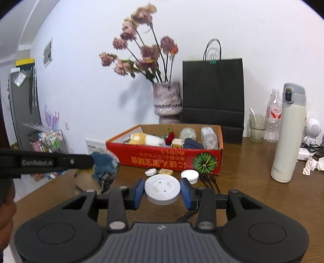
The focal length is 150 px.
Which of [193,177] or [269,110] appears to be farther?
[269,110]

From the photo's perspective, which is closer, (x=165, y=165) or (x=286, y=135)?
(x=286, y=135)

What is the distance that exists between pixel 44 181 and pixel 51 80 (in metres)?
1.338

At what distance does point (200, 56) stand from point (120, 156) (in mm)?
532

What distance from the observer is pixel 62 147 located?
5.148 ft

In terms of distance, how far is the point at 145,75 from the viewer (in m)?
0.592

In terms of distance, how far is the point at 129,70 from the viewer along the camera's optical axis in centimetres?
55.0

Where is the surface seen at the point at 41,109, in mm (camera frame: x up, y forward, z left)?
(569, 1727, 1874)

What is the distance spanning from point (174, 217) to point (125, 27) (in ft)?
2.082

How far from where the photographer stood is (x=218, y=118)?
0.530 metres

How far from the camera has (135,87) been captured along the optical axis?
0.799 meters

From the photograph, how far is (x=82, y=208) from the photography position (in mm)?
64

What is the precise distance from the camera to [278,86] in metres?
0.440

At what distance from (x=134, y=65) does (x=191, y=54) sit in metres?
0.259

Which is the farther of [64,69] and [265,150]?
[64,69]

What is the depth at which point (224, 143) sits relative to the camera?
531 mm

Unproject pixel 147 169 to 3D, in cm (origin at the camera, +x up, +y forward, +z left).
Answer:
(-6.4, 39.8, 3.9)

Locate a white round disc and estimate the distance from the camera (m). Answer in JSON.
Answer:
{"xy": [162, 189], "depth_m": 0.125}
